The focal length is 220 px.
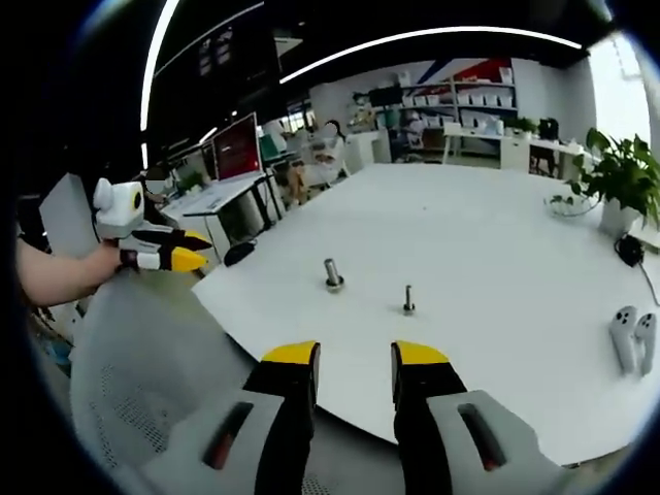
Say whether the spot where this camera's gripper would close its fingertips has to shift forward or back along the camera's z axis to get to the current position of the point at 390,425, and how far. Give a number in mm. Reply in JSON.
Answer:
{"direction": "forward", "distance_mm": 67}

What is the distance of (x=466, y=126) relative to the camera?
3.874 m

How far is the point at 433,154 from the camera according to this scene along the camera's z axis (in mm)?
4302

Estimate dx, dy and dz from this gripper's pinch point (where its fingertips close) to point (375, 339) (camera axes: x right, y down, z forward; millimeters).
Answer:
(36, 86, 183)

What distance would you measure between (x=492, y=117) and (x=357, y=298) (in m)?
5.312

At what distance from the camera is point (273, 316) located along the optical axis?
1.297 feet

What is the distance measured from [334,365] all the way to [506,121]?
141.51 inches

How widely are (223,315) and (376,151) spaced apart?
162.28 inches

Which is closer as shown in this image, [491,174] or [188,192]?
[491,174]

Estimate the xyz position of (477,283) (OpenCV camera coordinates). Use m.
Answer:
(0.249, 0.067, 0.351)

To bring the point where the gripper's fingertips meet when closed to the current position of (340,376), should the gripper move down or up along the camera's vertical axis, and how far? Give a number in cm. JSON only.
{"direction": "down", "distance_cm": 12.7}

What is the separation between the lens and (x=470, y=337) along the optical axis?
0.267m

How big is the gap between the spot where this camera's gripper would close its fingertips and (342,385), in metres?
0.186

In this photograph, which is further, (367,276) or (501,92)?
(501,92)

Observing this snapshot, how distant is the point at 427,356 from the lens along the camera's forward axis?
0.086 metres

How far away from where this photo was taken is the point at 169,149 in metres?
3.811

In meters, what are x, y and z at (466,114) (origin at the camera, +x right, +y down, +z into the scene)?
(2.784, -3.032, 3.738)

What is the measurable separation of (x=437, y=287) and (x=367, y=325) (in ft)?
0.483

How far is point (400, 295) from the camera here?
0.377 metres

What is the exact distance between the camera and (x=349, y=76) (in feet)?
14.434

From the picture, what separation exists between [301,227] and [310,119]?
5.649 metres

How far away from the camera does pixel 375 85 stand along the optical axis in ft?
14.352

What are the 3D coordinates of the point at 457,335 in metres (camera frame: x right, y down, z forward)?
(0.169, 0.133, 0.278)

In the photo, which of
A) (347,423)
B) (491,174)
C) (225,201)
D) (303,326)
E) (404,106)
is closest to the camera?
(347,423)

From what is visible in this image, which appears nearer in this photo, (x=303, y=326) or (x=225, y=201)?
(x=303, y=326)

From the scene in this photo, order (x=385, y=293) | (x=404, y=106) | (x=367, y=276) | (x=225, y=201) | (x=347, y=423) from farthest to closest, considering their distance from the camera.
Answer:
(x=404, y=106)
(x=225, y=201)
(x=367, y=276)
(x=385, y=293)
(x=347, y=423)

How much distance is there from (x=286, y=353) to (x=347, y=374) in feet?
0.740
